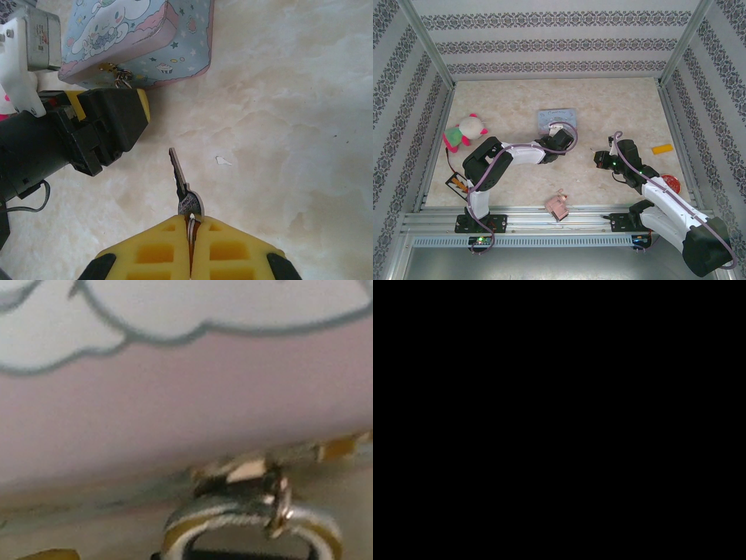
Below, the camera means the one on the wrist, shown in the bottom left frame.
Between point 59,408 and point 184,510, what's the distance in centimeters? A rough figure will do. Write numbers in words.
Four centimetres.
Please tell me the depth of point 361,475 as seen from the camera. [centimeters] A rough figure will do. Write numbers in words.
Twelve centimetres.
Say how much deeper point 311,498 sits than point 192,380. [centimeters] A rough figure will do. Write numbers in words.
Seven centimetres.
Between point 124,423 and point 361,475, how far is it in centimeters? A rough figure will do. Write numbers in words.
Eight centimetres.
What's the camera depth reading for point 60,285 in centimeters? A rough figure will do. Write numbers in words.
Five centimetres.
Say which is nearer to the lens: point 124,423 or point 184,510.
Point 124,423.
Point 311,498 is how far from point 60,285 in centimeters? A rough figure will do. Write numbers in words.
Eight centimetres.
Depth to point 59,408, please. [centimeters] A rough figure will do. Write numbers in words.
Five centimetres.
